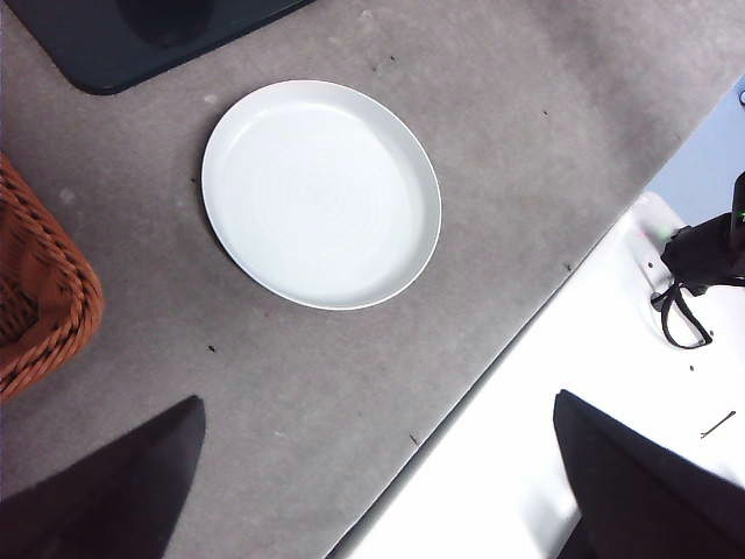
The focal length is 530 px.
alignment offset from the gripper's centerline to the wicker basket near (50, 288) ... 18 centimetres left / 4 centimetres down
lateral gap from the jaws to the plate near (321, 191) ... 5 centimetres left
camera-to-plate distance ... 41 centimetres
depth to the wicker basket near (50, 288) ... 29 centimetres
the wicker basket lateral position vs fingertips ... 18 centimetres left
